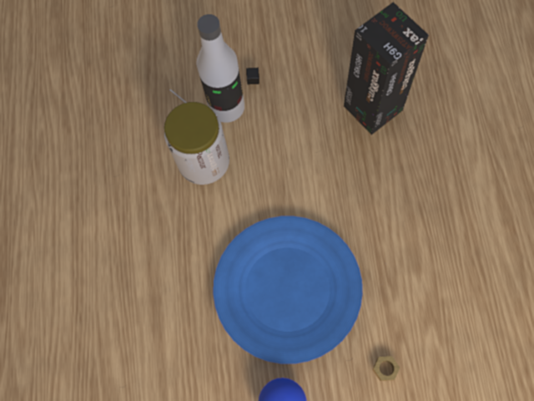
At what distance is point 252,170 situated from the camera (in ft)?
3.293

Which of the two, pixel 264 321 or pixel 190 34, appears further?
pixel 190 34

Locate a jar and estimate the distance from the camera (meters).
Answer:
(197,142), 0.879 meters

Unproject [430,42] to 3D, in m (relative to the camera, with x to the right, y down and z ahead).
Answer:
(0.281, -0.271, 1.067)

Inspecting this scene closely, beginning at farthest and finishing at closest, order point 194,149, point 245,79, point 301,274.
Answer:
point 245,79 → point 301,274 → point 194,149

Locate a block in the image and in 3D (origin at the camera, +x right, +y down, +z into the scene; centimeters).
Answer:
(253, 75), at (-2.3, -20.7, 103.7)

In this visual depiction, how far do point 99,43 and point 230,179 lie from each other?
0.350 meters

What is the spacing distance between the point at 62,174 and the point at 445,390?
0.678 m

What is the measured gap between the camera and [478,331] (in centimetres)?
90.4

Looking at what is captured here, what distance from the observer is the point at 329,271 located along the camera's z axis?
0.937 m

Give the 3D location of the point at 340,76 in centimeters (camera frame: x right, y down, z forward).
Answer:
(12.5, -20.9, 105.3)

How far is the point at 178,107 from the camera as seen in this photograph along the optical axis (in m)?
0.899

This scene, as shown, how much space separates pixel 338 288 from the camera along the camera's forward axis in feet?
3.036

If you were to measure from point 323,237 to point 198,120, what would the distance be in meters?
0.257

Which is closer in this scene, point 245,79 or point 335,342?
point 335,342

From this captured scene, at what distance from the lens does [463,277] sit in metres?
0.931

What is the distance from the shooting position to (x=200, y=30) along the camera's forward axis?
0.823 m

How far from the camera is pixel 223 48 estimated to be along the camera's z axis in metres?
0.869

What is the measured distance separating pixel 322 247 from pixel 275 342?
0.158 metres
